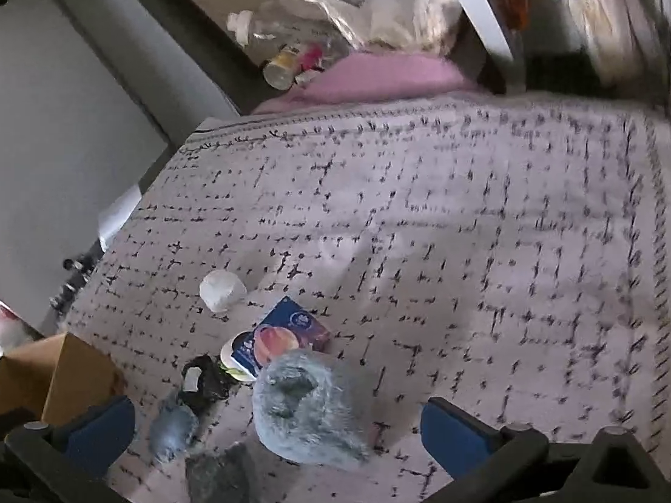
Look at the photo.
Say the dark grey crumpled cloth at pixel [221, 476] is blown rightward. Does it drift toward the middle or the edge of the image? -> the middle
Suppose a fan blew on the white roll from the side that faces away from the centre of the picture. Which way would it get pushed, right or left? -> right
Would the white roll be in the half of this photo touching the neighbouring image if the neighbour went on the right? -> no
